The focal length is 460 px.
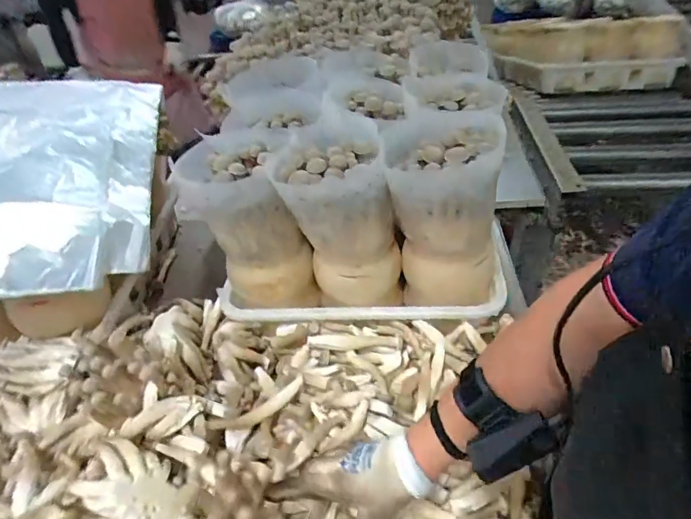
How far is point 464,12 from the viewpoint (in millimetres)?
1299

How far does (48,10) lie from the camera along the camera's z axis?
66.39 inches

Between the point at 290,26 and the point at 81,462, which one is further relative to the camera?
the point at 290,26

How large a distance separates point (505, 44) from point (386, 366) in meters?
1.552

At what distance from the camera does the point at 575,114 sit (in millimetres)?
1339

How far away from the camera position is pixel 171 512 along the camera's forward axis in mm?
496

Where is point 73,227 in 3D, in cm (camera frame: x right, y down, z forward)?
(-33.9, -4.0, 56.6)

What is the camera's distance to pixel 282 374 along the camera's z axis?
63.7cm

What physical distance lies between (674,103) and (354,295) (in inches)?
48.90

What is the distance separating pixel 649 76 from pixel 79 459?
187.4 cm

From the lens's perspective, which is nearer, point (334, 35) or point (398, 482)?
point (398, 482)

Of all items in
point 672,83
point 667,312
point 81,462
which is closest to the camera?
point 667,312

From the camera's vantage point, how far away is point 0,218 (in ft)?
1.776

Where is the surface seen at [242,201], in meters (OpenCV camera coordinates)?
(-0.129, -0.073, 0.572)

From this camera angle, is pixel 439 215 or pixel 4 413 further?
pixel 4 413

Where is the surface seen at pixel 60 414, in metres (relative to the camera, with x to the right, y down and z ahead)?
(-0.392, 0.213, 0.626)

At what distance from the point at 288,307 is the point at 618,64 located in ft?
4.684

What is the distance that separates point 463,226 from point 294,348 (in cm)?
32.7

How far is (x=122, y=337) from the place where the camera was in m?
0.578

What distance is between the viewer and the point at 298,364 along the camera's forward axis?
2.172 ft

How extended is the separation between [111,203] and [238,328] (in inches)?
10.25

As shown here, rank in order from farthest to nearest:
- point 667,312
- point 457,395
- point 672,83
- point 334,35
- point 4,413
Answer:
point 672,83, point 334,35, point 4,413, point 457,395, point 667,312

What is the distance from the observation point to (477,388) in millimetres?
412
